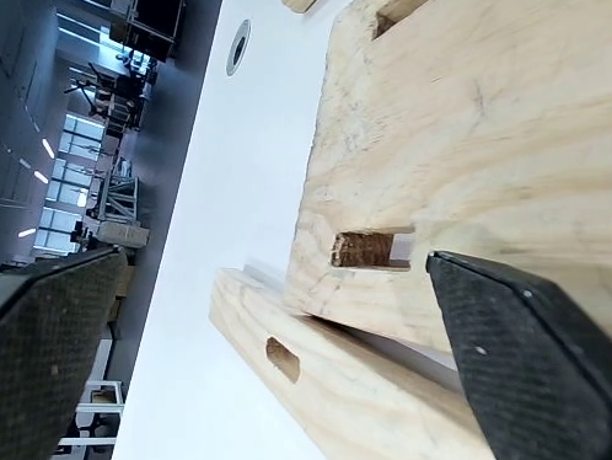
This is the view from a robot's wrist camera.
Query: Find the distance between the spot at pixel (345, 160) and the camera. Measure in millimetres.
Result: I'd estimate 156 mm.
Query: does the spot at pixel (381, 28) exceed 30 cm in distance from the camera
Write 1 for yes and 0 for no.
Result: 0
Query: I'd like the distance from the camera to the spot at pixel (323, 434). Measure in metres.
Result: The camera is 0.12 m from the spot at pixel (323, 434).
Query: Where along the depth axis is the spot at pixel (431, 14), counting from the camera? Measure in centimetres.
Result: About 13 cm from the camera.
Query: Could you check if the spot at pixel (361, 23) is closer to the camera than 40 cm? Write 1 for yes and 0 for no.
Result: 1
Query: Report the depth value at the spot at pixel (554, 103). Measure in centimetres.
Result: It's about 9 cm away.
